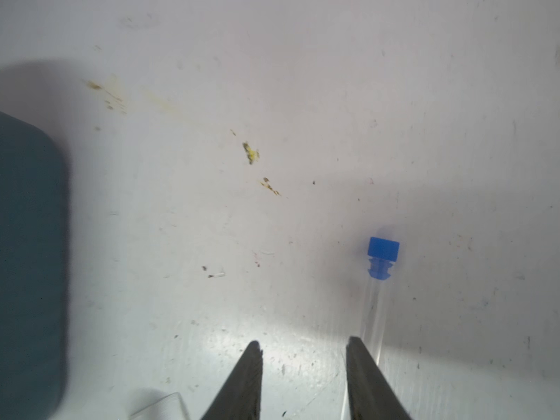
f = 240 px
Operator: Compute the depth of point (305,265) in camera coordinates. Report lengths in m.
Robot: 0.142 m
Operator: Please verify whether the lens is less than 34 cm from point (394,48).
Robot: yes
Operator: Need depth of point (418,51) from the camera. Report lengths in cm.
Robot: 13.9 cm
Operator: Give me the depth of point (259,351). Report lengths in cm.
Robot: 8.4 cm
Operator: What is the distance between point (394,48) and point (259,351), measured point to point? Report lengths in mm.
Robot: 169 mm
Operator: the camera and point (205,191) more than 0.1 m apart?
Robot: yes
